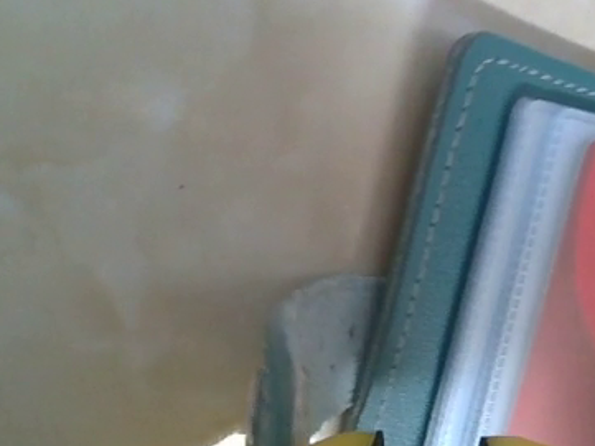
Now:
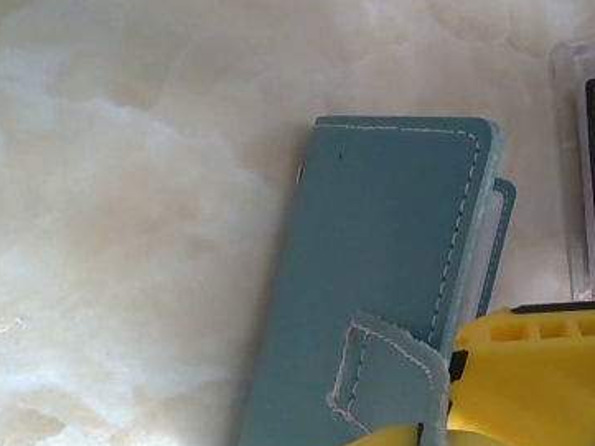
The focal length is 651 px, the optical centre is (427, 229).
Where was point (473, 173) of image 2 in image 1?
moved
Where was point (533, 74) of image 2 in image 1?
out of view
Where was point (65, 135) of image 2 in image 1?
[333, 27]
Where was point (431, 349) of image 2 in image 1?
moved
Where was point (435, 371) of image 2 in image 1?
moved
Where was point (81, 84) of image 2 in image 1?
out of view
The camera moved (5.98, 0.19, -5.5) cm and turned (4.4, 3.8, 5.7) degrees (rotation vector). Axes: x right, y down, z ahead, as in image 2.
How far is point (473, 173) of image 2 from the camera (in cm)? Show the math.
In image 1: it moved, so can't triangulate
Depth ≈ 11.8 cm
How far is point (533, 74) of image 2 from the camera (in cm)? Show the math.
In image 1: out of view, so can't triangulate
Depth ≈ 23.1 cm
